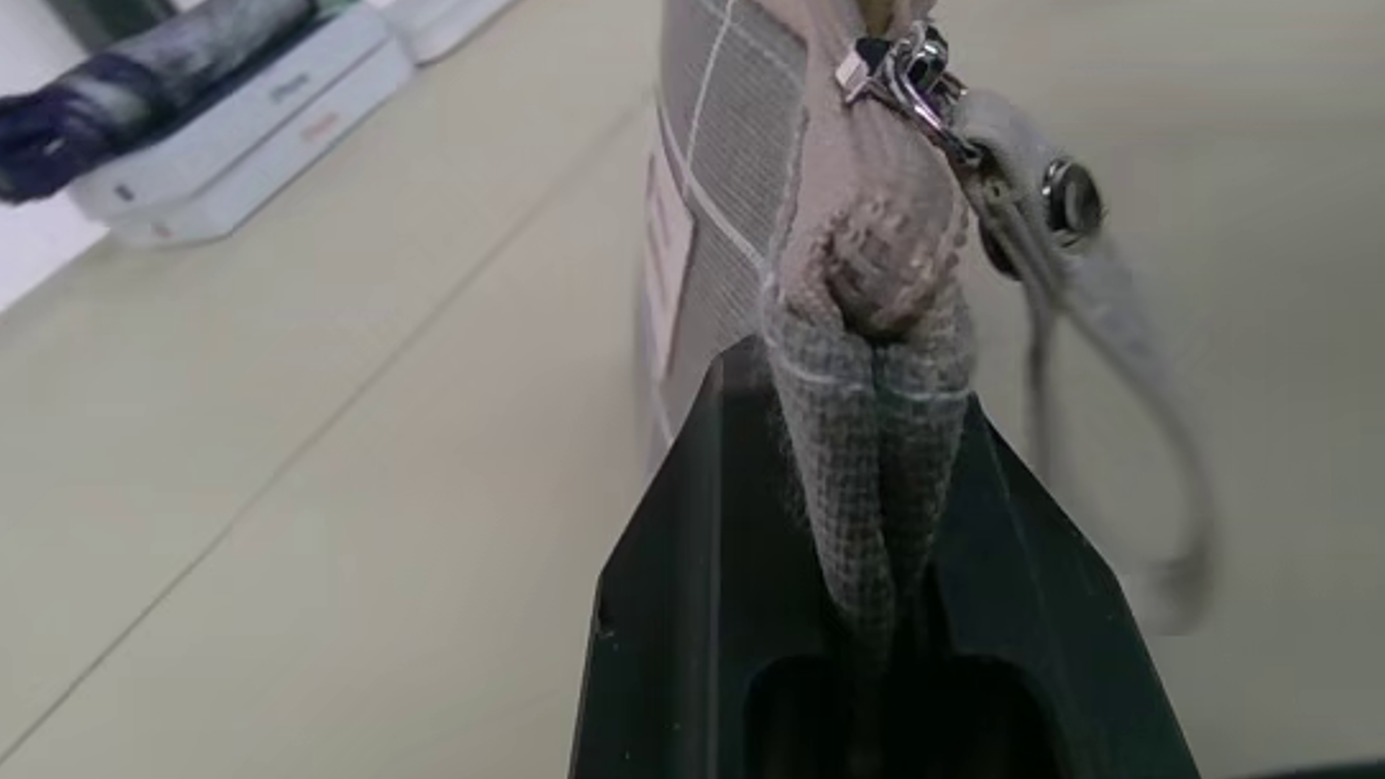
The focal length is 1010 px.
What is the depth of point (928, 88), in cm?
7.8
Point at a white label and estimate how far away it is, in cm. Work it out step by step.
Location: (668, 228)
Opposite edges: (669, 162), (669, 366)
Apparent size = 366 - 162 = 204 px
Actual size: about 3.3 cm
Distance = focal length * actual size / apparent size = 1010 * 3.3 / 204 = 16.3 cm
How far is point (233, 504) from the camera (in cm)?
29.7
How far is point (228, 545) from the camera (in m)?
0.281
